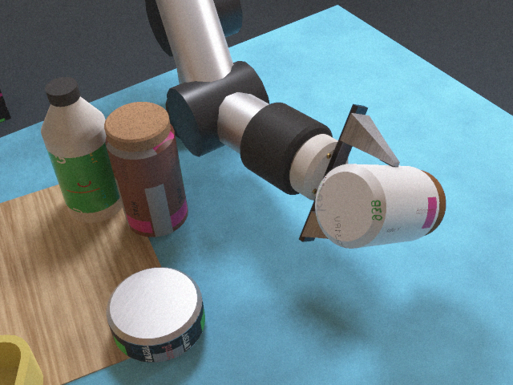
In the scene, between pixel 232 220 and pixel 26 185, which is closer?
pixel 232 220

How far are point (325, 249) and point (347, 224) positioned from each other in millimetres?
162

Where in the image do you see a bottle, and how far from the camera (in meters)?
[79, 153], 0.663 meters

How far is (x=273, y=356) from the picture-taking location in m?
0.601

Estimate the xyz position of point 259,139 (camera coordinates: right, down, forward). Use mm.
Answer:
(2, -47, 613)

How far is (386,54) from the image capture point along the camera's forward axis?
0.930 meters

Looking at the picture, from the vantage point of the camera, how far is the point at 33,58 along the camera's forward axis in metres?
2.252

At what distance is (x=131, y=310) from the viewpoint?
59.9 centimetres

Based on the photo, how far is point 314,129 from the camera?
0.604 m

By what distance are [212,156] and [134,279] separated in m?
0.220

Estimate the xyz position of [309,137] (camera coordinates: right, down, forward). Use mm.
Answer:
(47, -48, 604)

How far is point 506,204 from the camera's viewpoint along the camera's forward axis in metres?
0.716

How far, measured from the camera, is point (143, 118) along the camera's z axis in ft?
2.094

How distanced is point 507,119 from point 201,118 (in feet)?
1.274

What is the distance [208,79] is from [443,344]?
1.078ft

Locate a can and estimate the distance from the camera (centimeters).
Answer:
(156, 314), 59.5 centimeters

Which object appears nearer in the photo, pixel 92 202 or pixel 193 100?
pixel 193 100

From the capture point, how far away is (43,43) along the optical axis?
2.318m

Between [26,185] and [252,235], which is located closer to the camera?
[252,235]
